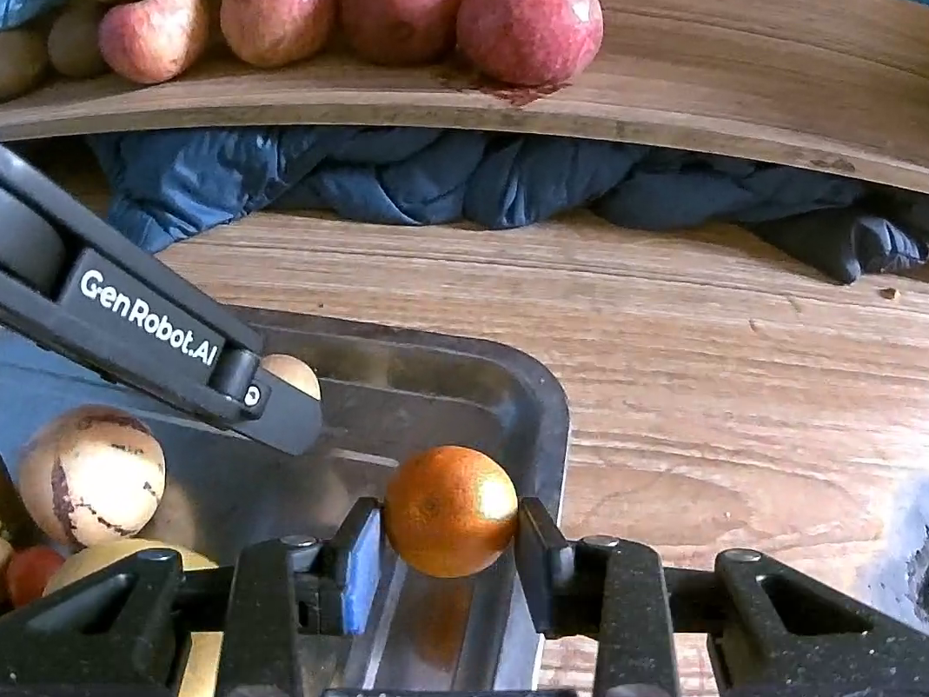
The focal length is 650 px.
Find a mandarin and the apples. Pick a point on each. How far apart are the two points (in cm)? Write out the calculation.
Mandarin: pixel (451, 522), depth: about 13.4 cm
Apples: pixel (529, 25), depth: about 27.1 cm
Gap in the image plane: about 18.9 cm
Depth gap = 27.1 - 13.4 = 13.7 cm
Straight-line distance = sqrt(gap in the image plane^2 + depth gap^2) = sqrt(18.9^2 + 13.7^2) = 23.3 cm
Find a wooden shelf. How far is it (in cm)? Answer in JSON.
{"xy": [746, 108], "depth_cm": 29.6}
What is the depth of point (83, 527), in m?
0.181
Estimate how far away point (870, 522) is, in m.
0.216
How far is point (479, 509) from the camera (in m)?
0.135
